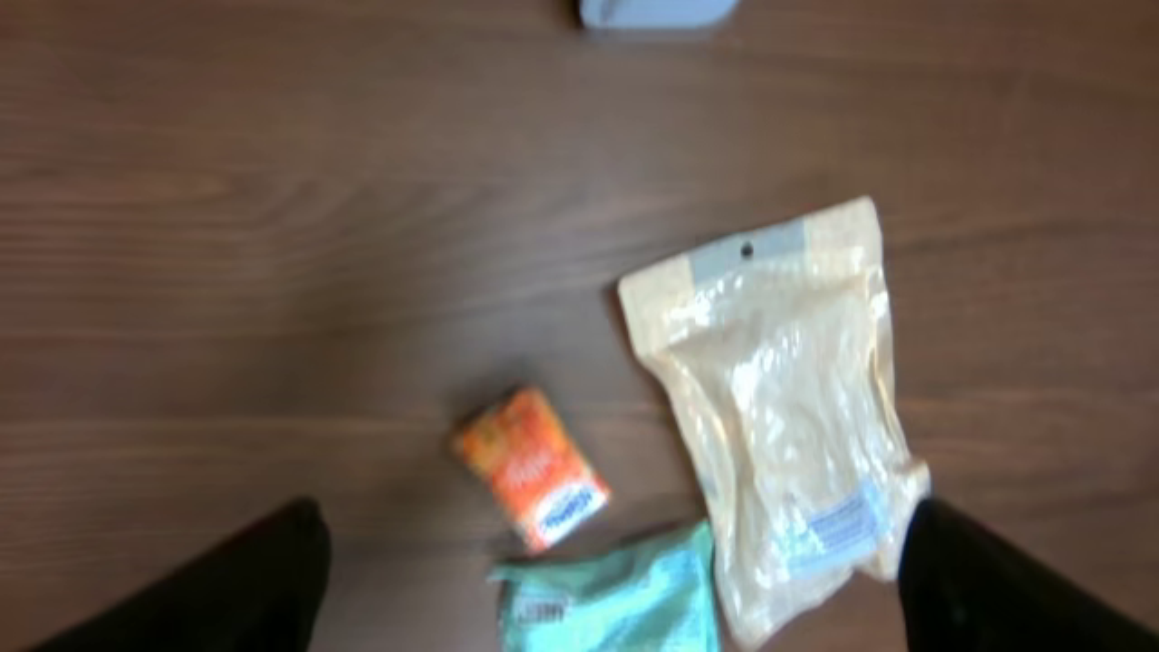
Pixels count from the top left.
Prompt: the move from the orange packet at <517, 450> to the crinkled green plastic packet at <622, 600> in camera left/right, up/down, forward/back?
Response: Right 5.3 cm, down 8.1 cm and forward 1.2 cm

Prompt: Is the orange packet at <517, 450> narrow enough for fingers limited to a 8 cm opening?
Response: Yes

